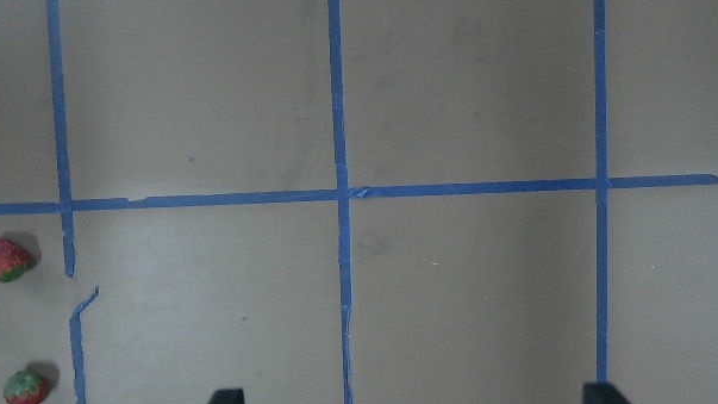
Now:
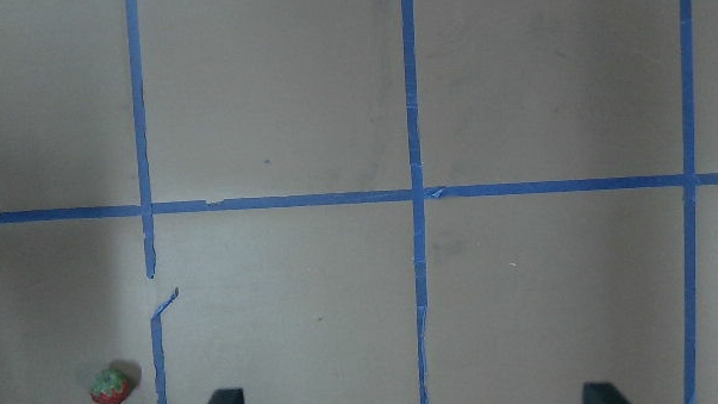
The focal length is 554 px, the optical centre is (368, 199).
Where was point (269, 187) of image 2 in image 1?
[194, 185]
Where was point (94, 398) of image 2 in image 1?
[8, 401]
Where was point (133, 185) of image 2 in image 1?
[52, 182]
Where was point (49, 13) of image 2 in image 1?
out of view
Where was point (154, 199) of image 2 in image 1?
[73, 196]
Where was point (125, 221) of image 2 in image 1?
[43, 218]
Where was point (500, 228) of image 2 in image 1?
[423, 228]
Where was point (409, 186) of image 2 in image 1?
[334, 186]
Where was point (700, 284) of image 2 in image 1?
[612, 283]
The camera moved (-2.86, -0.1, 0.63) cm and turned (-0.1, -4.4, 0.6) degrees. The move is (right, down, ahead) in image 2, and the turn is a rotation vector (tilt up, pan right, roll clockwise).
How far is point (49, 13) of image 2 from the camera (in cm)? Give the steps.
In image 1: out of view, so can't triangulate
Depth ≈ 48.8 cm
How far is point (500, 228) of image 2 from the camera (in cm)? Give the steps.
In image 1: (423, 228)
Lens distortion: small
Corrected for the turn = (423, 228) rotated by (0.1, 4.4, -0.6) degrees = (467, 227)
Disparity in x = 467 - 500 = -33 px
Pixels from centre = 467 - 368 = 99 px
Depth = (focal length * move right - pixels from centre * move ahead) / disparity = (554 * (-2.86) - 99 * 0.63) / (-33) = (-1584.44 - 62.37) / (-33) = -1646.81 / (-33) = 49.9 cm
